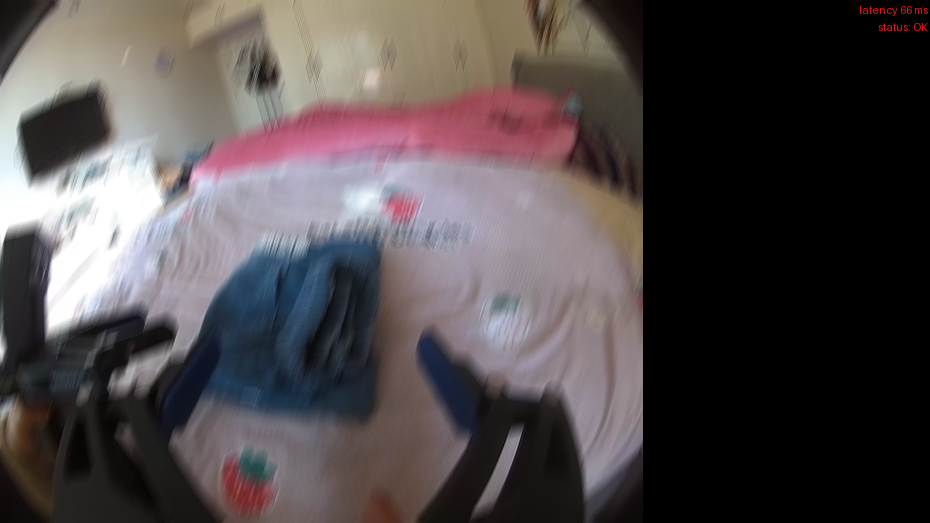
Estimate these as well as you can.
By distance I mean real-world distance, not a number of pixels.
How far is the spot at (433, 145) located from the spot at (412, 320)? Best guess: 58.0 centimetres.
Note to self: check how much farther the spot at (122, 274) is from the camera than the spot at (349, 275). Looks like 24.1 centimetres.
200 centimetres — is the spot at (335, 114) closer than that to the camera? yes
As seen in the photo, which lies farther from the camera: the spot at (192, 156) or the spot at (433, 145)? The spot at (192, 156) is farther.
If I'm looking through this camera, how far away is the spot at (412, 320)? About 22.1 centimetres from the camera.
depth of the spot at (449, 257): Its depth is about 28.1 centimetres.
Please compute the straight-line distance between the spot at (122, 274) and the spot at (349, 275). roughly 54.6 centimetres
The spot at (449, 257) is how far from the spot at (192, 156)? Best guess: 255.3 centimetres.
